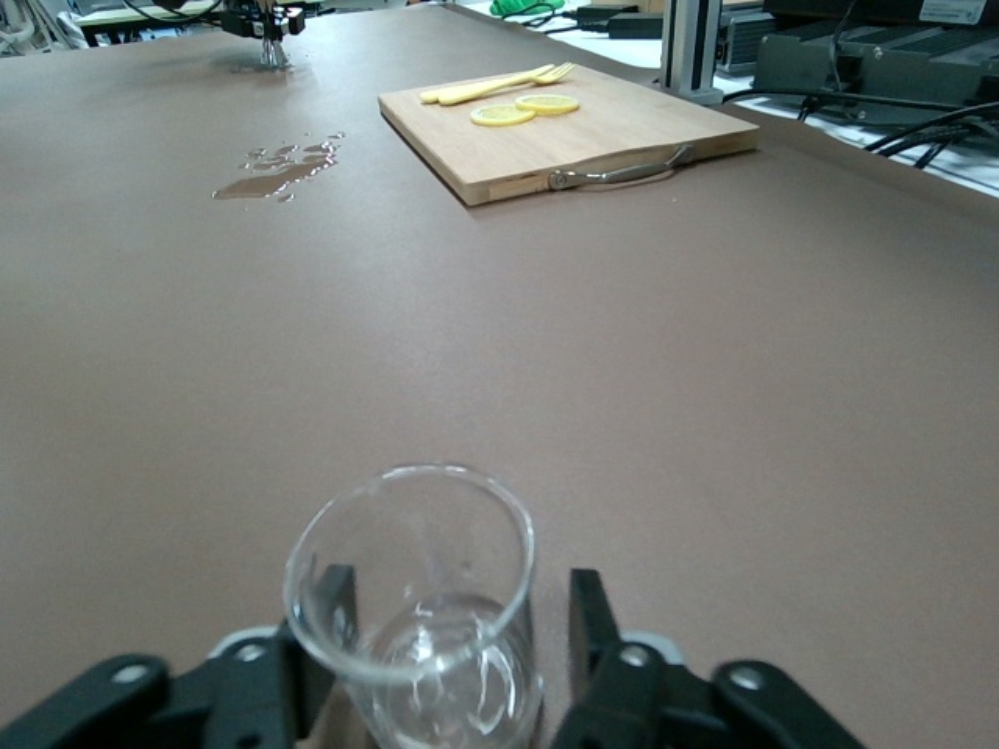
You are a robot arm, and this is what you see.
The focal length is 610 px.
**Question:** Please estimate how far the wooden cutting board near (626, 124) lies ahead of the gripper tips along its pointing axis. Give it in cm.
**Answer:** 35.2

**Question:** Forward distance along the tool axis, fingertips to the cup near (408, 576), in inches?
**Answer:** 0.2

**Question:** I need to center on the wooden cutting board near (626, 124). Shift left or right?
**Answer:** right

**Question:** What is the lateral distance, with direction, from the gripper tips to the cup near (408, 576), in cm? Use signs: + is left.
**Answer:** 1.6

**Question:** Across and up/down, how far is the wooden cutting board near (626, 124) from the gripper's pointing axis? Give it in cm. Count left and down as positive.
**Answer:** -11.4, -22.6

